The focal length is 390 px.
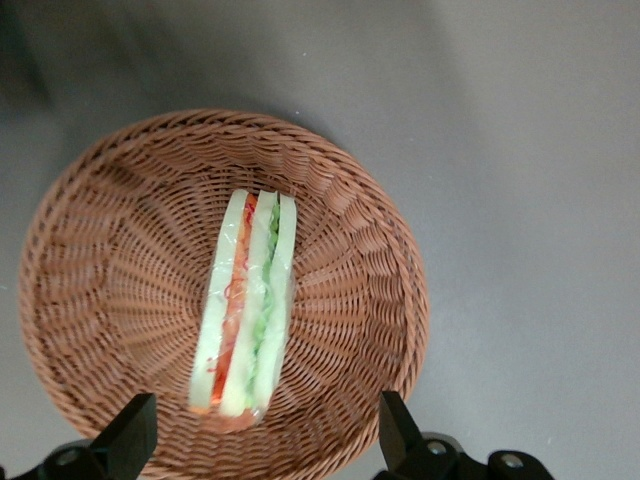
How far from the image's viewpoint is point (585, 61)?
0.299 metres

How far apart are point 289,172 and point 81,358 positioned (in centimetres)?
20.5

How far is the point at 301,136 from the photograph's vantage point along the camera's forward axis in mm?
249

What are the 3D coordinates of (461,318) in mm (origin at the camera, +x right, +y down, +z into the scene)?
(119, 63, 333)

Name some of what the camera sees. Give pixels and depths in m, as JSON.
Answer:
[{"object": "sandwich", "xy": [246, 306], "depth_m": 0.227}, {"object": "basket", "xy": [100, 251], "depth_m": 0.285}]

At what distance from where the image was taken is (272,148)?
258mm

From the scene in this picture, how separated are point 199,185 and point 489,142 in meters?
0.229

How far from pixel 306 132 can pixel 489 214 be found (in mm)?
169

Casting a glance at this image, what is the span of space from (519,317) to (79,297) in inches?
13.90

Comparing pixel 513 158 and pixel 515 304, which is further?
pixel 515 304

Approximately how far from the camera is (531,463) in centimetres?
9.8

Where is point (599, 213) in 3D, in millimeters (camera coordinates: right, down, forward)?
(230, -26, 320)

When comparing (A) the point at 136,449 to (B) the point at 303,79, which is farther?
(B) the point at 303,79

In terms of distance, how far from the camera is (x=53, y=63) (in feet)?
0.957

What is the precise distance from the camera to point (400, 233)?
25.9 centimetres

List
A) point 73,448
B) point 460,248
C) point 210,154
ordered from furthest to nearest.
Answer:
1. point 460,248
2. point 210,154
3. point 73,448

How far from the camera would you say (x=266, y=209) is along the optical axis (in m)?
0.256

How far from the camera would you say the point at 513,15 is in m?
0.292
